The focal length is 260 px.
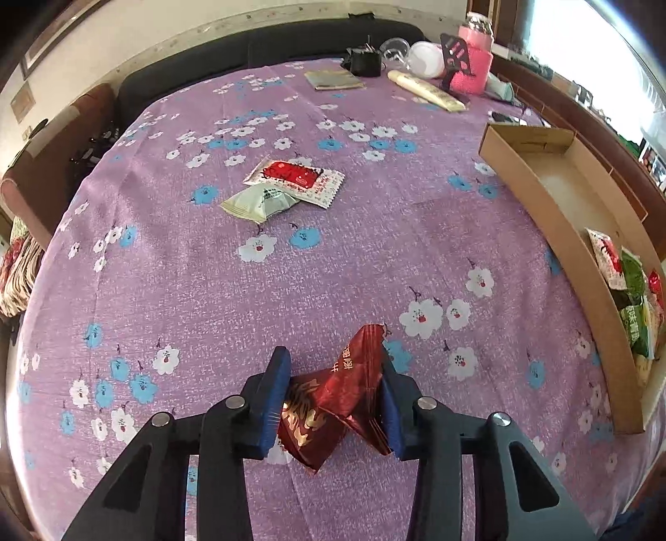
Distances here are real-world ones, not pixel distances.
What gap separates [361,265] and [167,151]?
0.289 metres

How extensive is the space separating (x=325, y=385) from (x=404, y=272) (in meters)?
0.088

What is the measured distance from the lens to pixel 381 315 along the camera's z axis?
140mm

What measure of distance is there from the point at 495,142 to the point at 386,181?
113mm

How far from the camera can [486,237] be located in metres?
0.165

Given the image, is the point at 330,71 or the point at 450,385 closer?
the point at 450,385

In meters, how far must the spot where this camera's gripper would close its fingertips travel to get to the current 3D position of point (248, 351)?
0.044

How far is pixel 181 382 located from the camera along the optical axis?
122 mm

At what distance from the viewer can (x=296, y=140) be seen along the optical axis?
0.740 feet

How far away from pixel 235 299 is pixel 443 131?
0.943 ft

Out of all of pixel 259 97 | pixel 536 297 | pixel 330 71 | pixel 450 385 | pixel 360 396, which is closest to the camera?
pixel 360 396

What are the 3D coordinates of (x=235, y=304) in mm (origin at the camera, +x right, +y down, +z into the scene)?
(-56, 10, 145)

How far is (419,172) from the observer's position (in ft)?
0.656

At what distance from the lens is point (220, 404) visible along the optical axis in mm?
73

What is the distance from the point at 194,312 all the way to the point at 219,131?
0.240 meters

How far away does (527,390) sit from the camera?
0.362ft

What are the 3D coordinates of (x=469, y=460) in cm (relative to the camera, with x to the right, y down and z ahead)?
(7.4, 9.1, 9.7)

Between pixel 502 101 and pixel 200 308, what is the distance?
59.6 cm

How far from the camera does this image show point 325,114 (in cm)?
25.5

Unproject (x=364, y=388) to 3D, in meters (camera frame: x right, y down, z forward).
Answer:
(0.013, 0.038, 0.090)

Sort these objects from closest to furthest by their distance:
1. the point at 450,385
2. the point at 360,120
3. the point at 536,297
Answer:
1. the point at 450,385
2. the point at 536,297
3. the point at 360,120

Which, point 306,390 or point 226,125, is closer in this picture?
point 306,390

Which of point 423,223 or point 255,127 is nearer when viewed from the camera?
point 423,223

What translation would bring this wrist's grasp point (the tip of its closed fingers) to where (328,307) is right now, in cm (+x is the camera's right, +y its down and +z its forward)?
(0.0, -2.3, 1.2)

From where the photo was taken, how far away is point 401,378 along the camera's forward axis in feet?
0.293

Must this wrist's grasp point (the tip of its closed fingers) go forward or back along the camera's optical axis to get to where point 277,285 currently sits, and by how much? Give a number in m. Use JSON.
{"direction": "forward", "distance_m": 0.020}

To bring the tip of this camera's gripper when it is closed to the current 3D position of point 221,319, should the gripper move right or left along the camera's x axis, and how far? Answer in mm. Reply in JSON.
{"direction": "left", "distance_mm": 63}
